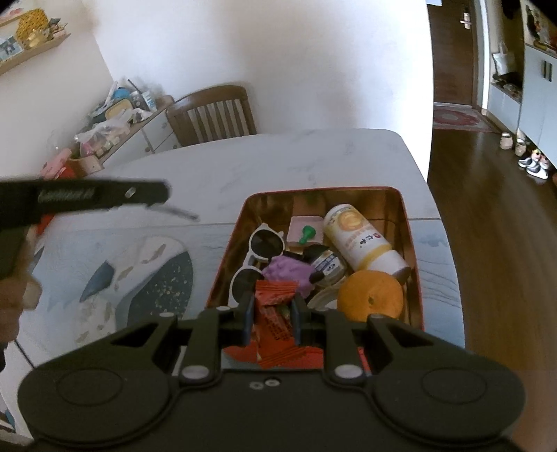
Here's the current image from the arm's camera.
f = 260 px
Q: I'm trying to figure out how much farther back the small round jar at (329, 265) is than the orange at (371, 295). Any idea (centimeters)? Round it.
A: 9
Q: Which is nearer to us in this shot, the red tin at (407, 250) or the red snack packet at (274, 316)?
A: red snack packet
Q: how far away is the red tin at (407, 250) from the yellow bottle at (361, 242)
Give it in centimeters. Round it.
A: 4
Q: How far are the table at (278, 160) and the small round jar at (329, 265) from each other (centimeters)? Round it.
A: 28
